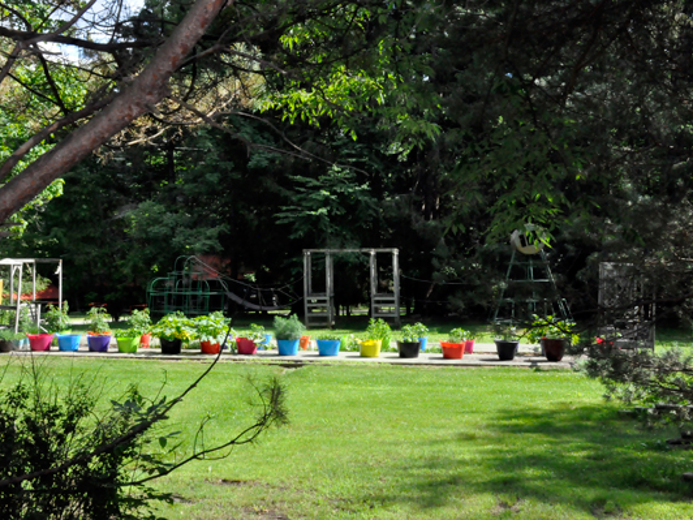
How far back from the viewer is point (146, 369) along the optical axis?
458 inches

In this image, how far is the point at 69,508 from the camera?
3.01m

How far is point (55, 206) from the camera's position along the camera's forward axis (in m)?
30.4

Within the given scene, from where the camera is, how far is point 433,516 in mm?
4709

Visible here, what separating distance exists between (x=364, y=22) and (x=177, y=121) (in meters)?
1.80

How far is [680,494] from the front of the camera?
206 inches

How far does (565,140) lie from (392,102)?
123cm

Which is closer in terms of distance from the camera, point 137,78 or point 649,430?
point 137,78

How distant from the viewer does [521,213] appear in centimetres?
466

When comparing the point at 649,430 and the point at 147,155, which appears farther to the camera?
the point at 147,155

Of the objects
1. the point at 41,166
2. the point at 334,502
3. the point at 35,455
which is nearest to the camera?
the point at 41,166

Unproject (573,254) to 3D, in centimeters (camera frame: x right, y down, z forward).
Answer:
(710, -16, 2181)

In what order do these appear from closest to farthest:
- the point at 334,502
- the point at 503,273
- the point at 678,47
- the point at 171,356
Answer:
the point at 678,47
the point at 334,502
the point at 171,356
the point at 503,273

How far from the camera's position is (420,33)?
4428 mm

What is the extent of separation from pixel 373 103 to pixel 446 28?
169 cm

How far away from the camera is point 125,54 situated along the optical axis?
4.59 metres

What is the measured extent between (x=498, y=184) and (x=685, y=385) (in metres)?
1.87

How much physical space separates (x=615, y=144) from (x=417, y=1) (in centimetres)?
151

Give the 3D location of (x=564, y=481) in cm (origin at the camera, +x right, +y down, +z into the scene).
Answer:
(173, 176, 555)

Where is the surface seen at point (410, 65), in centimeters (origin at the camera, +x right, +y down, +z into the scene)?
(40, -120, 431)

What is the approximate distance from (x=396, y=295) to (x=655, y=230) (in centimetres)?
1713

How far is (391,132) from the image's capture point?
1571cm
